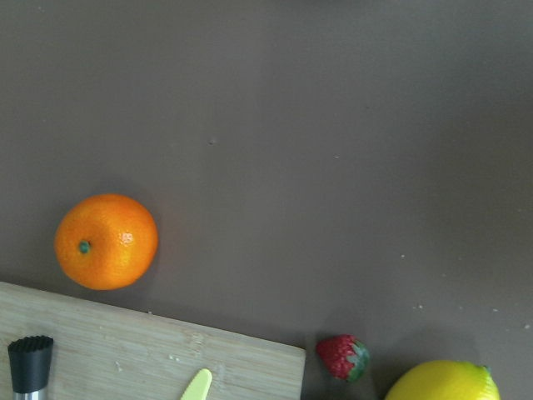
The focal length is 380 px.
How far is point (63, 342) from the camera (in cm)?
31.8
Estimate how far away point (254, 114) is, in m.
0.307
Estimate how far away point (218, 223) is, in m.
0.314
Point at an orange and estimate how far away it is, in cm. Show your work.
Pixel: (106, 237)
Opposite edges: (106, 194), (106, 289)
Size in the image = 289 − 194 = 95 px
Real size ≈ 7.0 cm
Depth = focal length × real size ÷ size in the image = 380 × 7.0 ÷ 95 = 28.0 cm
